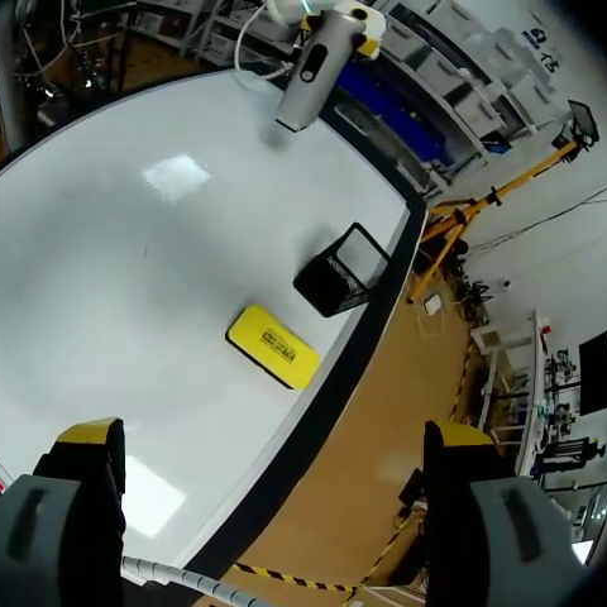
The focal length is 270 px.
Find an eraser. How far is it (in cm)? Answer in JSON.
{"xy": [271, 345], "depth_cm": 29.8}
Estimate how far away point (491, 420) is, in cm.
161.6
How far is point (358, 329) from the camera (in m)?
0.388
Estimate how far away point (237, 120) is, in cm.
41.4
